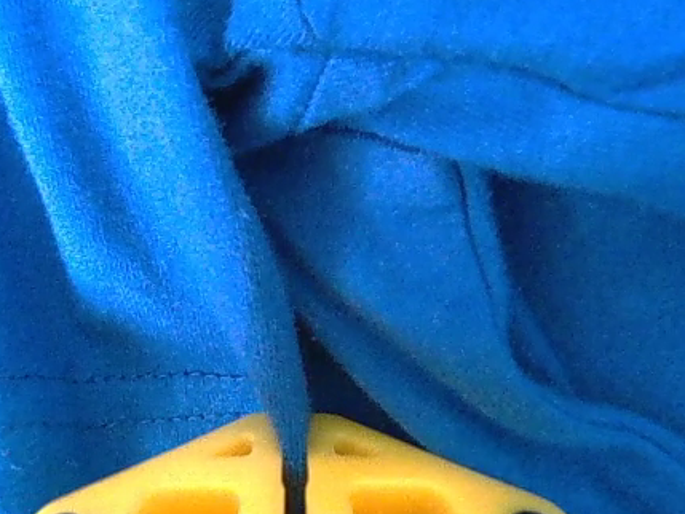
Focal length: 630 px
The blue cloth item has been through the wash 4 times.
> Which one's further back, the spot at (37,136) or the spot at (677,112)?
the spot at (37,136)
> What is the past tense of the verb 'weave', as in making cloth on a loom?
Wove
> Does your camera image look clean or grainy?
It looks grainy, with speckled noise visible across the cloth.
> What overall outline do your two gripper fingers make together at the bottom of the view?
Together they make a wide, low triangle with a rounded peak.
> How far back from the lens is the t-shirt @ (500,18)?
2.2 inches
> Need depth of the spot at (296,304) from the camera.
3.2 inches
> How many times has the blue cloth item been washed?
4 times
> Please report the distance between the lens and the spot at (331,388).
3.6 inches
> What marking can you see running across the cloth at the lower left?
Two roughly parallel rows of stitching run across it.
